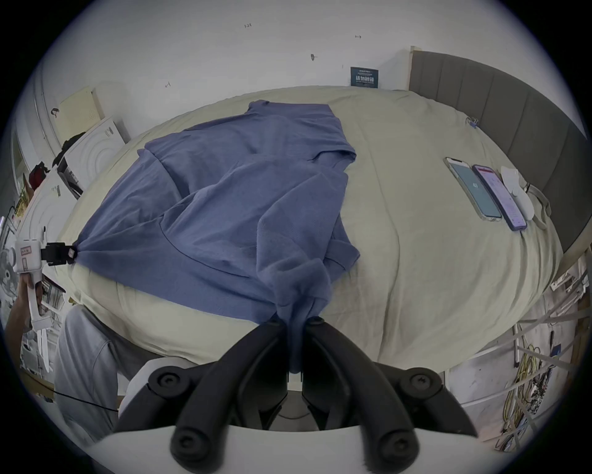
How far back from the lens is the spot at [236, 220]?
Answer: 18 cm
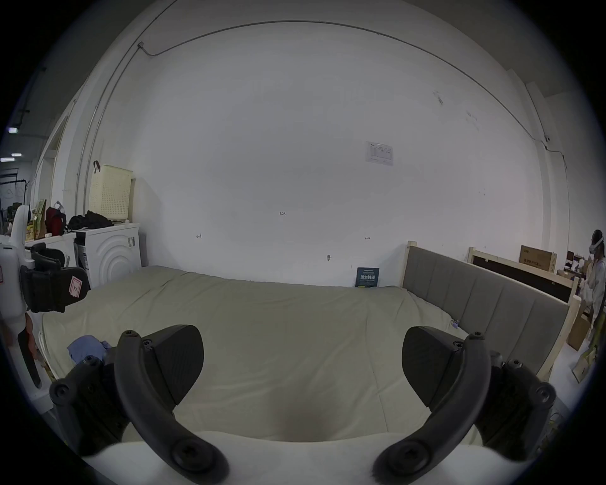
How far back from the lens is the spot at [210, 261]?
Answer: 124 cm
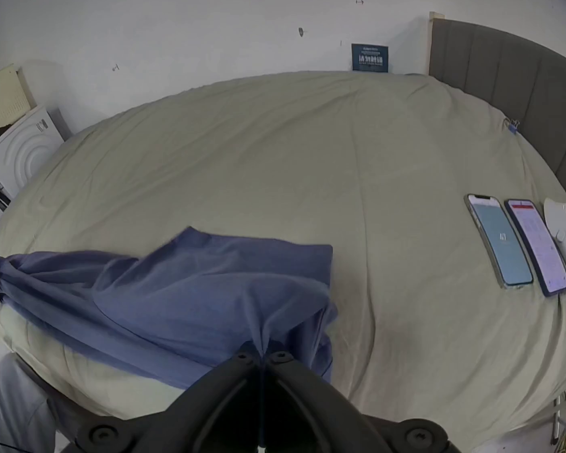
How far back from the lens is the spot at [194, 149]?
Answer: 41 cm
